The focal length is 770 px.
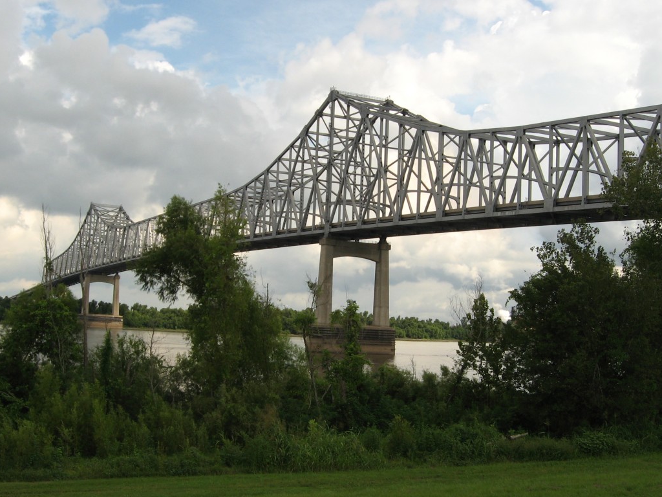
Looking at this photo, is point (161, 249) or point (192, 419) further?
point (161, 249)

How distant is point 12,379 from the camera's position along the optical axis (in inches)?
1051

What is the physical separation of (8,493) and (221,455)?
190 inches

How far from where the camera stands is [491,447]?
58.6 feet

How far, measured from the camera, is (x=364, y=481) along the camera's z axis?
15.3 m

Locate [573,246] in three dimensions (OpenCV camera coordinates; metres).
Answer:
(7.06, -0.07, 22.80)

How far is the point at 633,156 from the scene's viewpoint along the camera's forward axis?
73.8 feet

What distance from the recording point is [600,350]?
69.7 feet

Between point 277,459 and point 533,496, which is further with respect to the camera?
point 277,459

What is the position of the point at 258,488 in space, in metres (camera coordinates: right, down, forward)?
(-1.38, 4.54, 14.60)

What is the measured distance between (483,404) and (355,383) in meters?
4.38

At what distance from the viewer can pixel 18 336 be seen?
27.7 metres

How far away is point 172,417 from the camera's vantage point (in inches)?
831

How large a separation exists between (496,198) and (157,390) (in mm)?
30700

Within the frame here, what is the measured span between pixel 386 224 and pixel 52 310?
112ft

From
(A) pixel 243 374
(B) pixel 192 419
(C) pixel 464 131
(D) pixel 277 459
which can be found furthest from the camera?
(C) pixel 464 131

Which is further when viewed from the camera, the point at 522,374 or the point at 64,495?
the point at 522,374

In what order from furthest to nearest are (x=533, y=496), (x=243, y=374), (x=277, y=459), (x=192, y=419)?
(x=243, y=374) > (x=192, y=419) > (x=277, y=459) > (x=533, y=496)

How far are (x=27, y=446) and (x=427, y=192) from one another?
4418 cm

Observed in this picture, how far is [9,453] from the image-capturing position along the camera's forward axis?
17276 millimetres

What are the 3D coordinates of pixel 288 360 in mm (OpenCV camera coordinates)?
(-1535, 3973, 27557)

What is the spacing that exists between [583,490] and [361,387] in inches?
564

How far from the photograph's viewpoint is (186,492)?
46.6 ft
